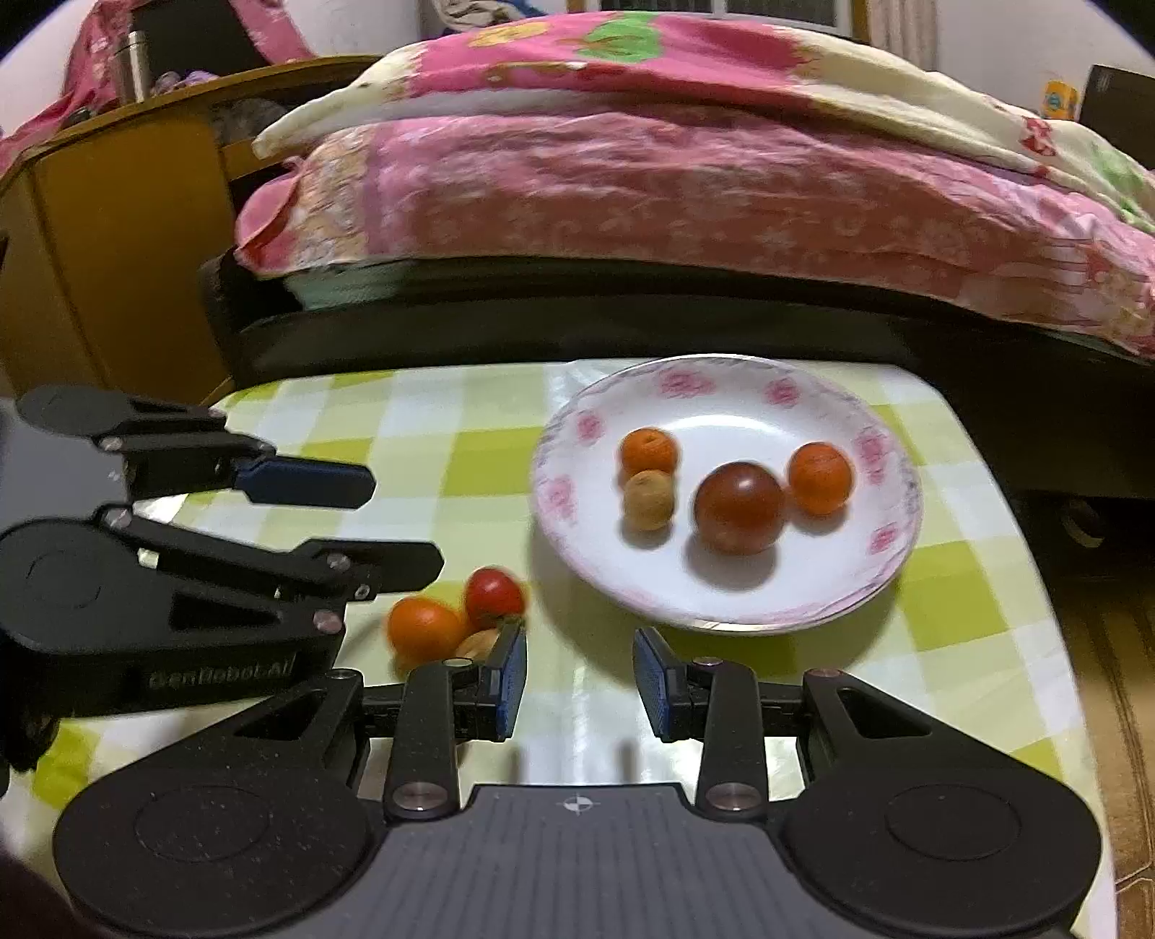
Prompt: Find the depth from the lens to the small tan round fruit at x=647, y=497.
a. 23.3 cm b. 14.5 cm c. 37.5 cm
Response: a

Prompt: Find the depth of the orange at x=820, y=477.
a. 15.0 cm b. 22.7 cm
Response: b

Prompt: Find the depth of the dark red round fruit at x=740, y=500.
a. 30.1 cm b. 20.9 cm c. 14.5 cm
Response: b

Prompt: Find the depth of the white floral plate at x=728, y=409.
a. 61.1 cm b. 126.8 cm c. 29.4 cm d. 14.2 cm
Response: c

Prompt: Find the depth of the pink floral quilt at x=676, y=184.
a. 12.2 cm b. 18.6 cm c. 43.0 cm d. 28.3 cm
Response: d

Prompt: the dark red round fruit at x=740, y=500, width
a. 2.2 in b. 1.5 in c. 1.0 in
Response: b

